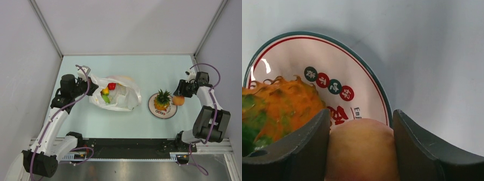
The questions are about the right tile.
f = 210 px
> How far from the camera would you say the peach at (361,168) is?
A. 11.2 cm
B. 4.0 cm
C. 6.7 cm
A
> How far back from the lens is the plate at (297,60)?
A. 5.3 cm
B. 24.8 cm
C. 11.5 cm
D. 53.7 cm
B
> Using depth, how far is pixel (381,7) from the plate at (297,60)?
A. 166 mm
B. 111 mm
B
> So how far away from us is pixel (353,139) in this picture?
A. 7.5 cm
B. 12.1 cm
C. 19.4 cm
B
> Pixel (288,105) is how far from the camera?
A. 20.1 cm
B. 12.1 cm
A
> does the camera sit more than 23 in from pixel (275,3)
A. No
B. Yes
A
